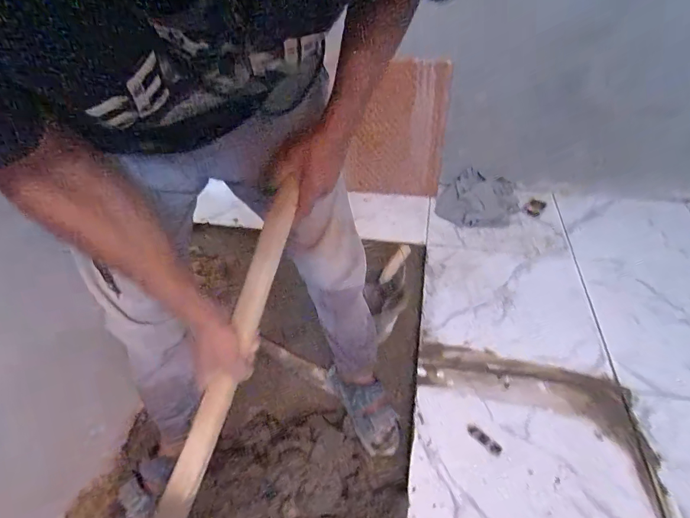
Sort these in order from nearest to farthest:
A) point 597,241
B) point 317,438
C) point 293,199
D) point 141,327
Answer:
point 293,199 < point 141,327 < point 317,438 < point 597,241

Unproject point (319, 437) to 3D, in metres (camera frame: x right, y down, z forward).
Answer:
(-0.055, 0.394, 0.809)

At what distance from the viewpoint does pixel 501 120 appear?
161.1 cm

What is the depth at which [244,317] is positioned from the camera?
0.506m

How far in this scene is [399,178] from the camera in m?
1.616

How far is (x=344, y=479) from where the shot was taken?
2.514 ft

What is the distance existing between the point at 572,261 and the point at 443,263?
0.441 m

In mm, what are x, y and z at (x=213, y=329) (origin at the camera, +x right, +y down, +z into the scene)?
(-170, 93, 494)

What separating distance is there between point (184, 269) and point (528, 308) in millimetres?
1020

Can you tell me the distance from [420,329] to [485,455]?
374 mm

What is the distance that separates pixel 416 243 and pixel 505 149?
0.606 m

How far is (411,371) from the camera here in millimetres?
978

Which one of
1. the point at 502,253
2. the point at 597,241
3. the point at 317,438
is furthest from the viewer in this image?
the point at 597,241

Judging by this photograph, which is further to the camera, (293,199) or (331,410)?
(331,410)

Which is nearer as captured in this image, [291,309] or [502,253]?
[291,309]

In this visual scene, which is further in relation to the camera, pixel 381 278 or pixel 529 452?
pixel 381 278

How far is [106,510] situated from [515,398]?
35.75 inches

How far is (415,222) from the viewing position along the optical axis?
1.489 m

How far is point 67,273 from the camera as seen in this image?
0.672 meters

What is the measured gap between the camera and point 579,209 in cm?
158.2

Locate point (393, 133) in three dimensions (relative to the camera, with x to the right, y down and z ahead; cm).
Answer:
(20.1, -50.7, 154.6)

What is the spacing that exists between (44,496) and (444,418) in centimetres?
79.8

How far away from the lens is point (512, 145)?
1.600 meters
